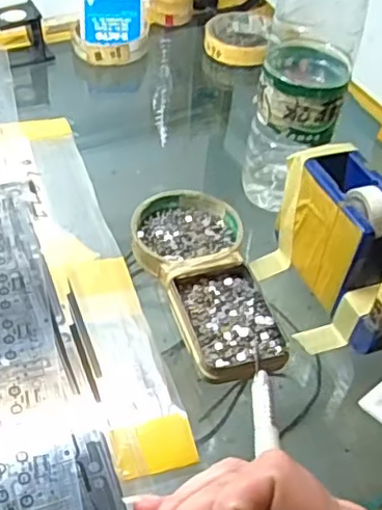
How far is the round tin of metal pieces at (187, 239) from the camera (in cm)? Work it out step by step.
Opposite edges: (131, 234), (243, 234)
True size ≈ 8.7 cm
Size in the image = 243 − 131 = 112 px
Focal length ≈ 630 px
Distance = focal length × true size / size in the image = 630 × 8.7 / 112 = 48.9 cm
